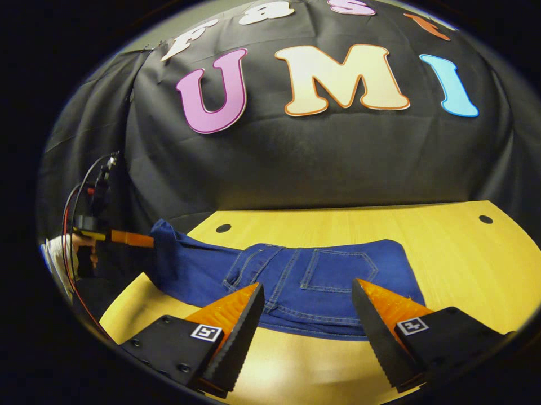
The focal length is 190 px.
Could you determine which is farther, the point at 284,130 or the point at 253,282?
the point at 284,130

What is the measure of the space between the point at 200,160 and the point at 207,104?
219mm

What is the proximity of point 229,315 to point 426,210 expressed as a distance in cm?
56.9

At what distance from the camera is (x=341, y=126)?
39.2 cm

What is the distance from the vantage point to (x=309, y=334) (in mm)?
180

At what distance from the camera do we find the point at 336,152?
437mm

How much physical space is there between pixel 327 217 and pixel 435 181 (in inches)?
14.79

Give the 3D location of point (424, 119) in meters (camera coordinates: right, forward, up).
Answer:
(0.389, 0.293, 0.263)

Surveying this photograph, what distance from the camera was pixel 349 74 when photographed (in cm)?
30.8

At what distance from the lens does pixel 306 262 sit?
0.964ft

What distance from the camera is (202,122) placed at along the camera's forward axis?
1.642 feet

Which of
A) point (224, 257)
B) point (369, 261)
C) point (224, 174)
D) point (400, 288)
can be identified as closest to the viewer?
point (400, 288)

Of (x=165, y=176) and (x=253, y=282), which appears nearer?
(x=253, y=282)

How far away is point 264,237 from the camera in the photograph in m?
0.48

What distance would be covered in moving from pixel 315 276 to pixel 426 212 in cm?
40.6

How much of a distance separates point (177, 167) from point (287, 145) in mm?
455

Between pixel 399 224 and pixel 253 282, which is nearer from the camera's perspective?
pixel 253 282

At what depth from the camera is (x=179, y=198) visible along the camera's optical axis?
29.27 inches

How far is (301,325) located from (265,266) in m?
0.13

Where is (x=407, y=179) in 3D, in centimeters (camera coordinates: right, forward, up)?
(38.8, 40.4, 8.0)

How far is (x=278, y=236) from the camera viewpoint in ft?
1.55

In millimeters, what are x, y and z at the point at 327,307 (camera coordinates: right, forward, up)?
(71, 199, -166)

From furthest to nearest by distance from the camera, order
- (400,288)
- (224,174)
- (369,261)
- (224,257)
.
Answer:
(224,174), (224,257), (369,261), (400,288)
